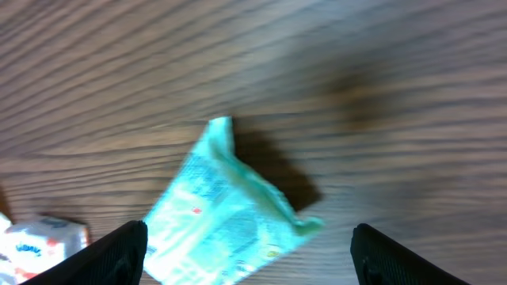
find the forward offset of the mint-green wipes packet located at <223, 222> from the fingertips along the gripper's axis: 3.5 centimetres
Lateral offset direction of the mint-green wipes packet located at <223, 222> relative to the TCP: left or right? Left
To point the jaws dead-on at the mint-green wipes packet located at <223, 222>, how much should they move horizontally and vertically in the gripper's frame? 1.5 centimetres to the left / 2.5 centimetres down
